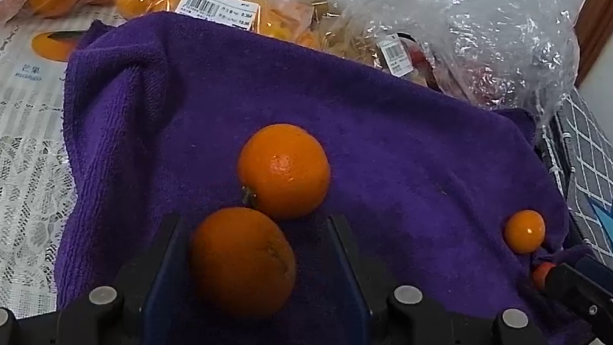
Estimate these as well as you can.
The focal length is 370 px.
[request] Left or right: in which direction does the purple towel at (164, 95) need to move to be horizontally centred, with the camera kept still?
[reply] right
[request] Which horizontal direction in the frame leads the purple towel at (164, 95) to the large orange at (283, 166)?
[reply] right
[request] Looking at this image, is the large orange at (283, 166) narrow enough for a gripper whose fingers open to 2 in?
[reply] yes
